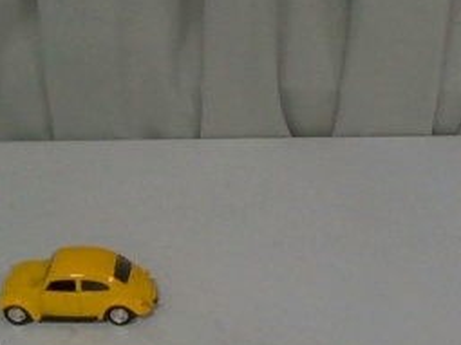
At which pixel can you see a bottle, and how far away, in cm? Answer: There isn't a bottle in this view.
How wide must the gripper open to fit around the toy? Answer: ~4.6 centimetres
